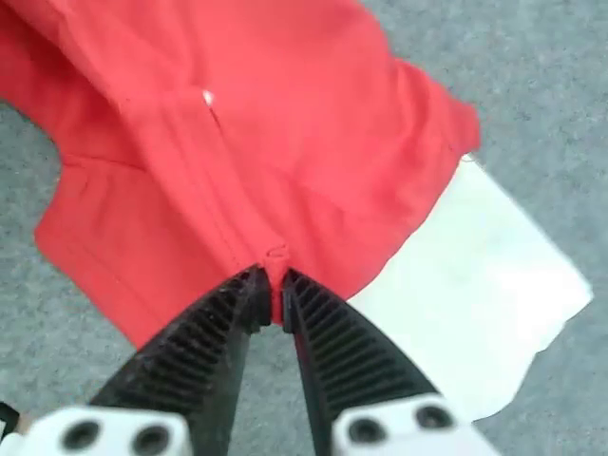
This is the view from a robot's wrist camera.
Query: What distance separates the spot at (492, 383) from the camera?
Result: The spot at (492, 383) sits about 280 millimetres away.
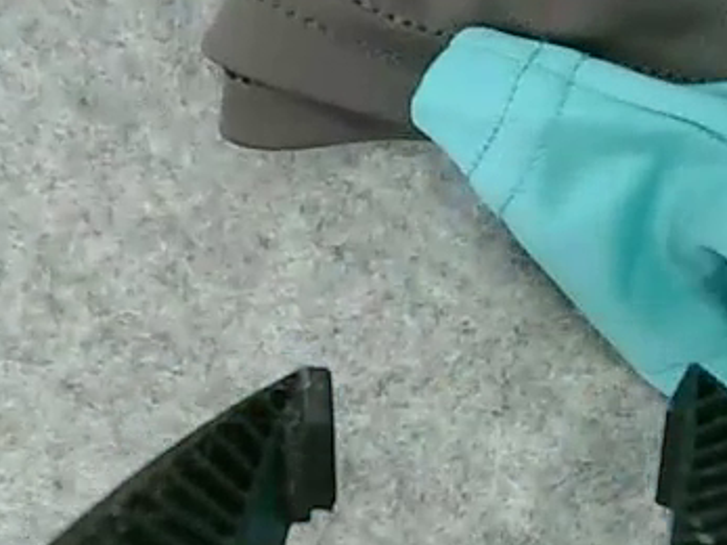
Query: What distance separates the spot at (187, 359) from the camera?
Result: The spot at (187, 359) sits about 176 millimetres away.
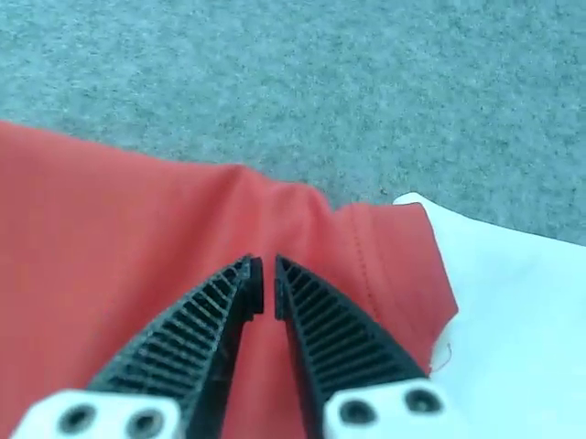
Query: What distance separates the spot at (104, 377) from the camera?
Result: The spot at (104, 377) sits about 84 millimetres away.
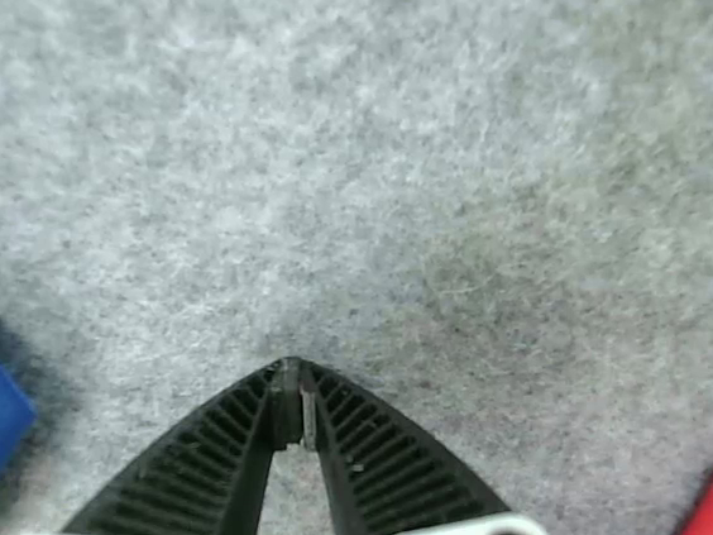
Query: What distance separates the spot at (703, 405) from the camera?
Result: The spot at (703, 405) sits about 124 millimetres away.
